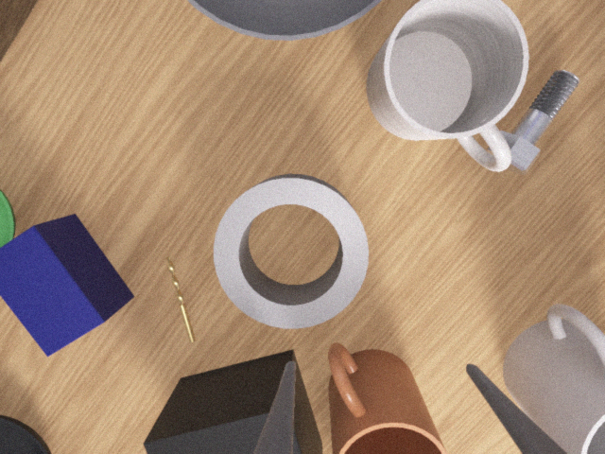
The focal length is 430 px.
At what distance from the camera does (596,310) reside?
363mm

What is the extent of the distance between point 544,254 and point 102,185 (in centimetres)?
37.0

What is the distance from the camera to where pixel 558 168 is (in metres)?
0.34

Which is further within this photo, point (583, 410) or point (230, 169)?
point (230, 169)

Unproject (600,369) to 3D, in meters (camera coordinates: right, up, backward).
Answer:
(0.201, -0.096, -0.289)

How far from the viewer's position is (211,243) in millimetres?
360

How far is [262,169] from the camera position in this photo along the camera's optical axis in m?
0.35

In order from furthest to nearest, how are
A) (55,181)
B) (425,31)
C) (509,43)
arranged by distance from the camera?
(55,181)
(425,31)
(509,43)

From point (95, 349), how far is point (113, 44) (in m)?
0.26

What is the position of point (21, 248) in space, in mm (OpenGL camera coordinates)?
(-201, -15, -307)

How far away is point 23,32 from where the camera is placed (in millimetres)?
333

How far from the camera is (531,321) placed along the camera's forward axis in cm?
36.6

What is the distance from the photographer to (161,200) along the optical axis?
35.5cm

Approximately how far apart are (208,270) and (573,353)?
0.29m

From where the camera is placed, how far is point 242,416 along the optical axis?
296mm

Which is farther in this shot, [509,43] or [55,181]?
[55,181]

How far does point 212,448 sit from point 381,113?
263 millimetres
